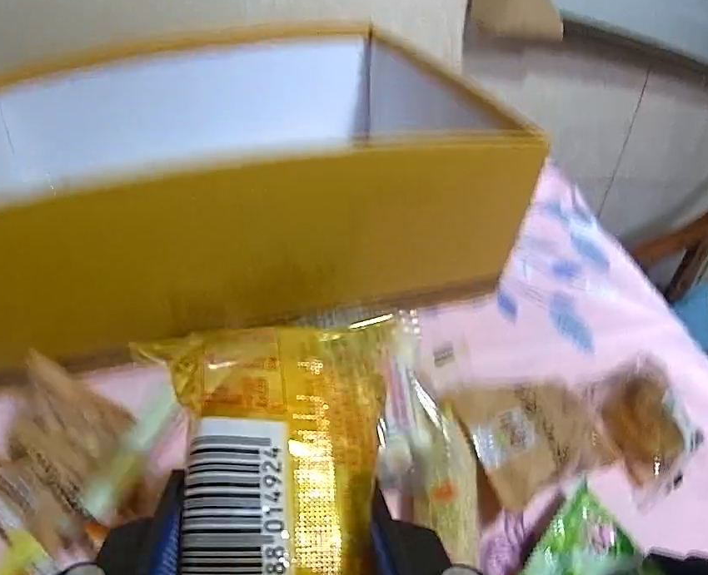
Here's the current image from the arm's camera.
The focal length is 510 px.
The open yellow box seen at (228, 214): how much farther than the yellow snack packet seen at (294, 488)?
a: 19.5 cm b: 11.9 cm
b
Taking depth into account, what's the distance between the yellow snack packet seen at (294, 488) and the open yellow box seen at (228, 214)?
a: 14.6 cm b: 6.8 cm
a
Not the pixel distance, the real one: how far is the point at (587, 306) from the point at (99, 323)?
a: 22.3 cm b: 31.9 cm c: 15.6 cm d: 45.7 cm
b
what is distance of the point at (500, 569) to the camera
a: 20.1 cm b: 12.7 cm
a
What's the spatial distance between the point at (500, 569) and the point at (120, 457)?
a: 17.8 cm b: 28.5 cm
a
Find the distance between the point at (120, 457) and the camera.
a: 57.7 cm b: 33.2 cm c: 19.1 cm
c
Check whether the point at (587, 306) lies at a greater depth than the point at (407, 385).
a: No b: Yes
b
